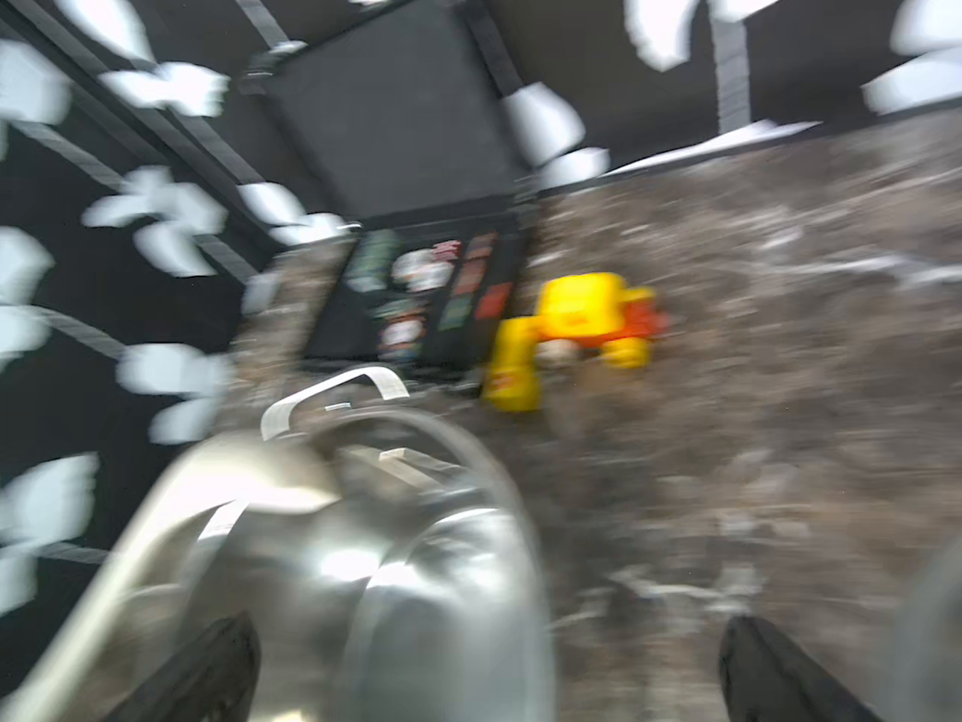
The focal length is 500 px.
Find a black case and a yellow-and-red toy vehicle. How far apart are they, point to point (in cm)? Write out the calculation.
Black case: at (387, 106), depth ~ 53.6 cm
Yellow-and-red toy vehicle: at (596, 314), depth ~ 40.5 cm
Difference across the image ~ 29.0 cm
Depth difference = 53.6 - 40.5 = 13.1 cm
Total distance = sqrt(difference across the image**2 + depth difference**2) = sqrt(29.0**2 + 13.1**2) = 31.8 cm
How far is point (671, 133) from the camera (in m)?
0.524
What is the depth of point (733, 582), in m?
0.319
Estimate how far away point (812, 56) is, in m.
0.426
